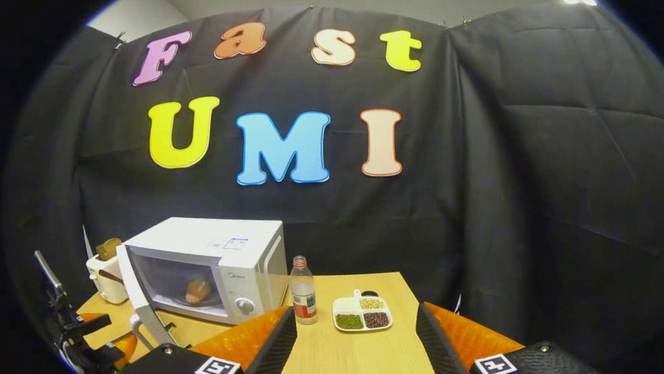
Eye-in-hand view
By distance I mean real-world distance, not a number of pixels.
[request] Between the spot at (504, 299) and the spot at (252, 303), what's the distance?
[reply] 73 cm
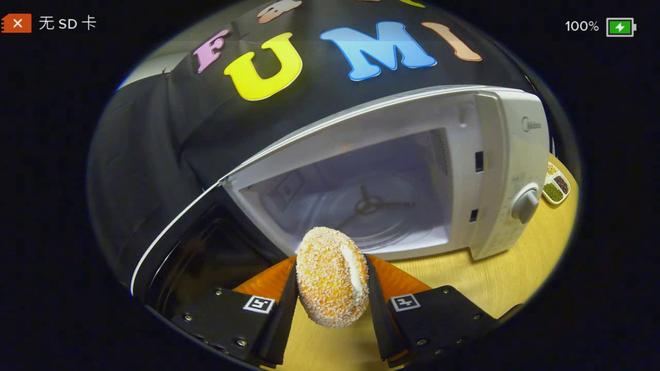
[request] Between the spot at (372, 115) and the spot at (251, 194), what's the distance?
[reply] 21 cm
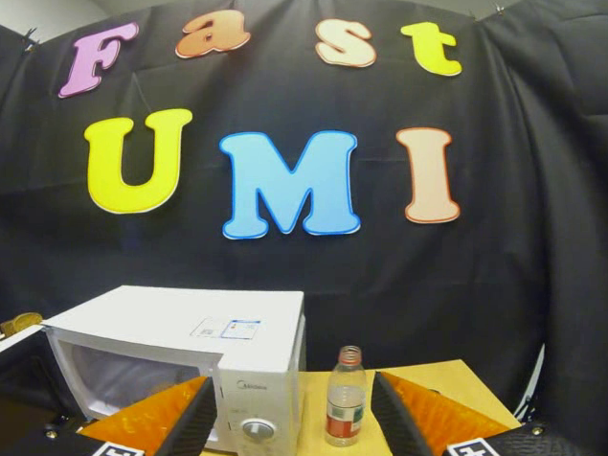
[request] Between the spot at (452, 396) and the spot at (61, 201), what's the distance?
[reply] 113 cm
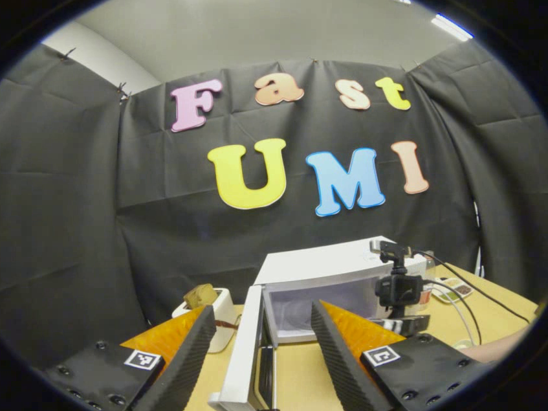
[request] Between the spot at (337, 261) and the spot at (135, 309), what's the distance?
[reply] 91 cm
